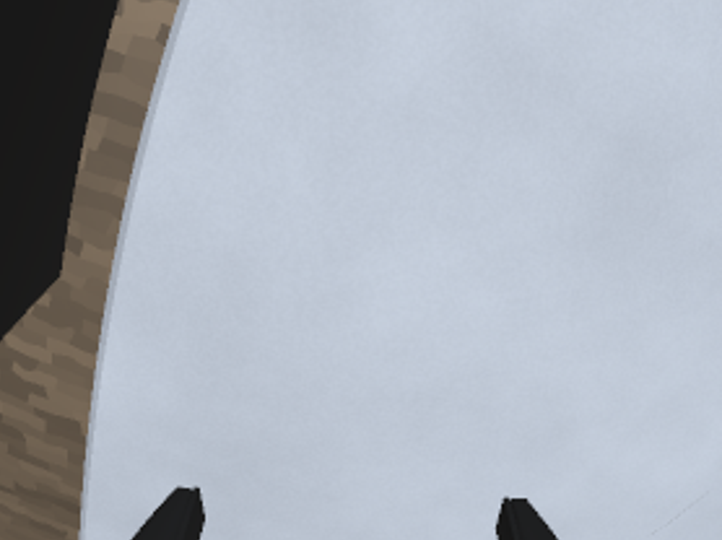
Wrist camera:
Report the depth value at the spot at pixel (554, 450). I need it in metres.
0.118 metres.
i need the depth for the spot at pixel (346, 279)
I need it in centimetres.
10.0 centimetres.
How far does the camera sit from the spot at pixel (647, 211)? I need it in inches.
3.7 inches.
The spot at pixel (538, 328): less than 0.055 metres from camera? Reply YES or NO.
NO.
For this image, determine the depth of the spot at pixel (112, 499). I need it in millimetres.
124 millimetres.
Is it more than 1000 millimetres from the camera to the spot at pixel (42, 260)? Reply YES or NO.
NO.
